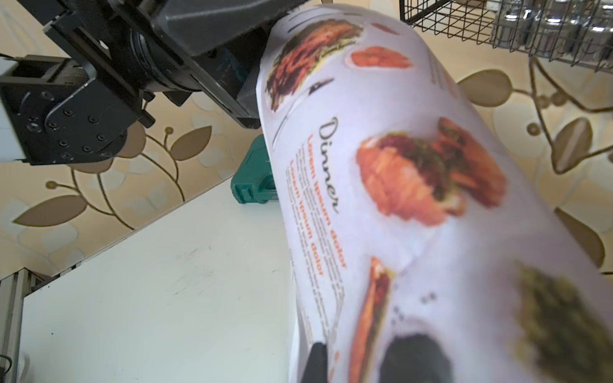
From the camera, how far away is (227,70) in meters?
0.160

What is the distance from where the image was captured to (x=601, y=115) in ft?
0.951

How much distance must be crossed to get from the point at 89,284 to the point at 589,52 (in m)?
0.755

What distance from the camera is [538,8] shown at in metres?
0.168

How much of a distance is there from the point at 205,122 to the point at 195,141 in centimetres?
5.1

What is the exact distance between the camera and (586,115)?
300mm

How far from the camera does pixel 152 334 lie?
0.463m

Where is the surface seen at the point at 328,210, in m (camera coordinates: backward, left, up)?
(-0.091, -0.007, -0.006)

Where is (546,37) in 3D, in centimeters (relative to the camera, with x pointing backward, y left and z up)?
(-17.1, -15.3, 9.1)

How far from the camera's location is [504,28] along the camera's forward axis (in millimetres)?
187

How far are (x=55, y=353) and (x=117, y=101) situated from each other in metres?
0.503

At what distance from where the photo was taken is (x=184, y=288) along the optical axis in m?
0.510

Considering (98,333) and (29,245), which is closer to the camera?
(98,333)

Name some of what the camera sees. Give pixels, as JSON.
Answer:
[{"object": "paper", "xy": [417, 212]}]

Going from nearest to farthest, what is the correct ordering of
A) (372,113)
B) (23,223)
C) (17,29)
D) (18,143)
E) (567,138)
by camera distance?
(372,113) < (18,143) < (567,138) < (17,29) < (23,223)

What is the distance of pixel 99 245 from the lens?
68.7cm

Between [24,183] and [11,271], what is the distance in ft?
0.616

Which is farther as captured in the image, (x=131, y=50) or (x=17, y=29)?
(x=17, y=29)
